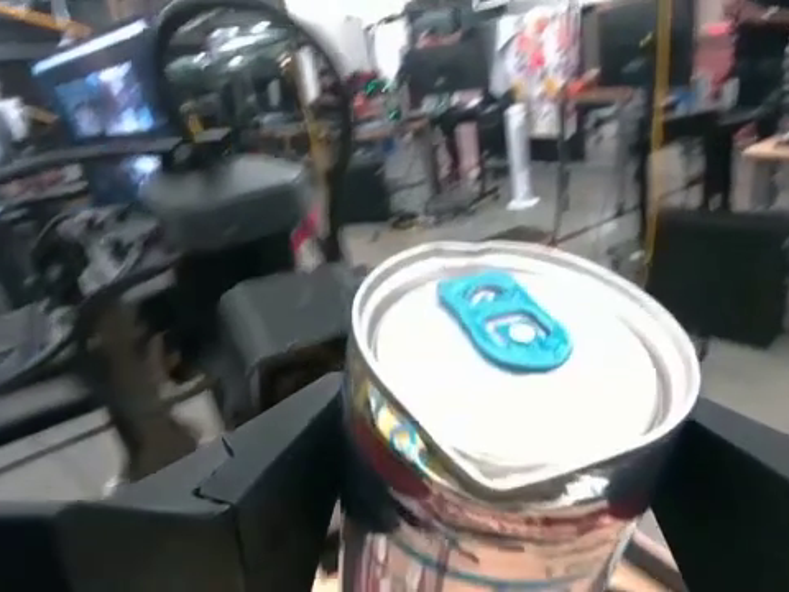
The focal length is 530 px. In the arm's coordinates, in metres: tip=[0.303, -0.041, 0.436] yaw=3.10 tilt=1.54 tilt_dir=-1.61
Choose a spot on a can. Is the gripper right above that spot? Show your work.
Can: pixel (523, 370)
Where the gripper would land: (492, 390)
Offset right in the image ~ 0.005 m
Offset up in the image ~ -0.025 m, ignoring height (the point only appears above the landing spot because of the viewpoint)
Image right, in the arm's axes = (cos(yaw), sin(yaw)) = (cos(3.10), sin(3.10)) = (-0.999, 0.042)
Image up, in the arm's axes = (-sin(yaw), cos(yaw)) = (-0.042, -0.999)
Move = offset right * image right + offset up * image up = 0.005 * (-0.999, 0.042) + (-0.025) * (-0.042, -0.999) = (-0.004, 0.025) m
New position = tip + move = (0.303, -0.041) + (-0.004, 0.025) = (0.299, -0.016) m
Distance to move = sqrt((-0.004)**2 + 0.025**2) = 0.025 m
Lined up (within 0.02 m)? 0.025 >= 0.02, so no
